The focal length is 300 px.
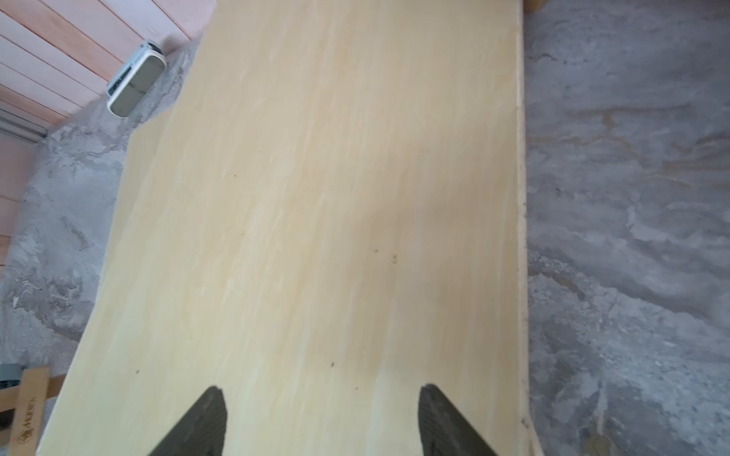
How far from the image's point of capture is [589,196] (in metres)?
0.178

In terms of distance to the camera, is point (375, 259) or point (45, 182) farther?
point (45, 182)

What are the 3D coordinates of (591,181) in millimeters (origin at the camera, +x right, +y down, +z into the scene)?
(120, -23, 180)

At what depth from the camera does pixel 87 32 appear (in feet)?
1.243

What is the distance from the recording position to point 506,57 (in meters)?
0.178

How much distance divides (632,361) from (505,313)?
74 millimetres

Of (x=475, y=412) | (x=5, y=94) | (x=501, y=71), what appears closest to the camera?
(x=475, y=412)

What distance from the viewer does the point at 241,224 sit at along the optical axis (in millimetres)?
198

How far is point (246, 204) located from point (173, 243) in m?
0.071

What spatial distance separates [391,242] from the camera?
16.0 cm

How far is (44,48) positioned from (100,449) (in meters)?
0.549

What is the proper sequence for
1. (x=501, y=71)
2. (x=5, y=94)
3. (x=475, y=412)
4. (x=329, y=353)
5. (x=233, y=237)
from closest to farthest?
(x=475, y=412) < (x=329, y=353) < (x=501, y=71) < (x=233, y=237) < (x=5, y=94)

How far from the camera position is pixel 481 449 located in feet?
0.231

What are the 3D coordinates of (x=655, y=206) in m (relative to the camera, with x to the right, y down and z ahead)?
(0.140, -0.009, 0.168)

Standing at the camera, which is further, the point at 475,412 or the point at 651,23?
the point at 651,23

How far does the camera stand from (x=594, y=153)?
0.182m

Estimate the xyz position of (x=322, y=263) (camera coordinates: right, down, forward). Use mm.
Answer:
(-26, 19, 168)

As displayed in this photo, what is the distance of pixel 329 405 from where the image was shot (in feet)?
0.459

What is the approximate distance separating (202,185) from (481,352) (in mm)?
219

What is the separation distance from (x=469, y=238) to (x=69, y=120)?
0.745 m

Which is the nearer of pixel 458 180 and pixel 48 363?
pixel 458 180

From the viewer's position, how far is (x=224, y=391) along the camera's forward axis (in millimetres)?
159

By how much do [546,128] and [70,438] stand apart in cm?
36.7
